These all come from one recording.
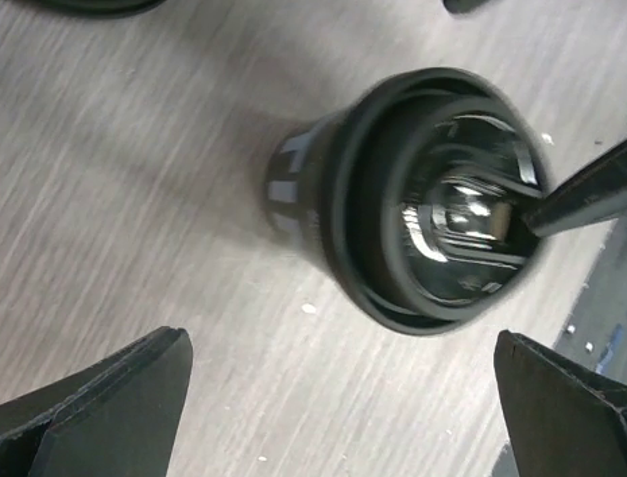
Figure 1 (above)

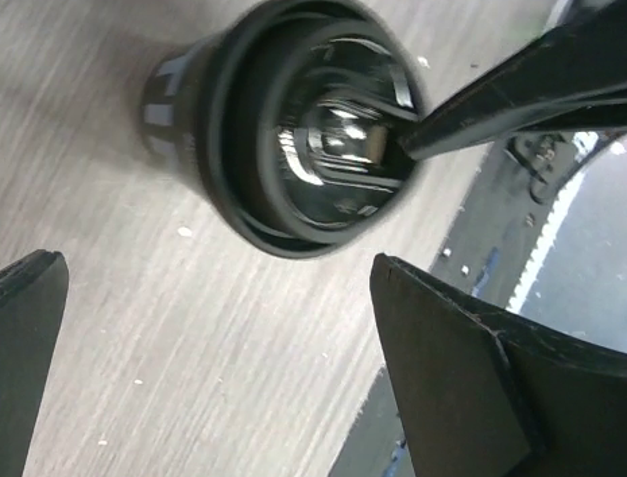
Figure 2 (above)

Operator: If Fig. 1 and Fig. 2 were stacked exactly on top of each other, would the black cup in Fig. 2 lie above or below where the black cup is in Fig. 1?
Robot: Above.
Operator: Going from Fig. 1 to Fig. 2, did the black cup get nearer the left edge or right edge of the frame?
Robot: Left edge.
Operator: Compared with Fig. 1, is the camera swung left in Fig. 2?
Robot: No.
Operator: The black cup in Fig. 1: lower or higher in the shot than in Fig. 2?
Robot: Lower.
